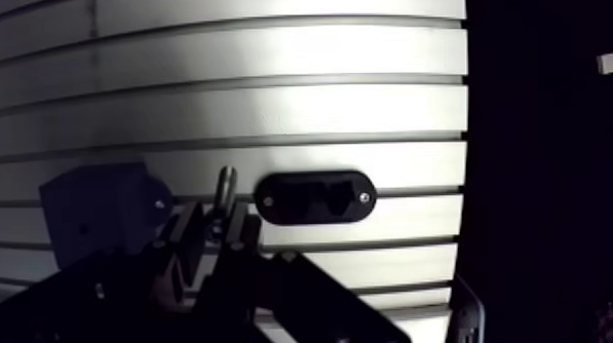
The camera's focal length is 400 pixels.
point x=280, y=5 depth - 301 mm
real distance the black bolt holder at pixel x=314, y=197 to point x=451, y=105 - 145 mm
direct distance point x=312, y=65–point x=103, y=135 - 197 mm
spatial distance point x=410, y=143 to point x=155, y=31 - 242 mm
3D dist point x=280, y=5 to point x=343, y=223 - 189 mm
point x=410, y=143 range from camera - 334 mm
